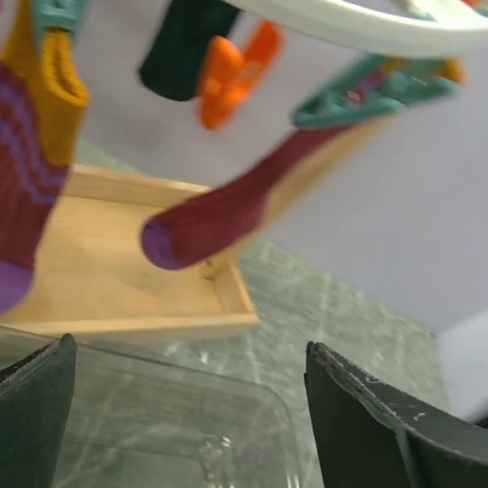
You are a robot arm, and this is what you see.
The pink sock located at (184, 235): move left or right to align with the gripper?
right

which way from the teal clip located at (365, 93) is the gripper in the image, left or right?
left

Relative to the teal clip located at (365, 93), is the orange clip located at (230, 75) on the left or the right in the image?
left

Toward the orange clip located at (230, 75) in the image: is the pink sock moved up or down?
up

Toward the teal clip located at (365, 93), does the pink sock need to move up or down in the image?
up

